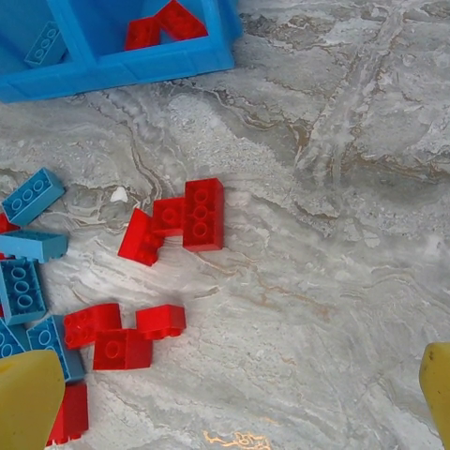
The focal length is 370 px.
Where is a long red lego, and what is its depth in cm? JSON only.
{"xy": [82, 323], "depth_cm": 33.4}
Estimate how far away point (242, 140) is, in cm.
36.6
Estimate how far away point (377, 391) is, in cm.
26.7
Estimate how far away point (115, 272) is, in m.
0.363
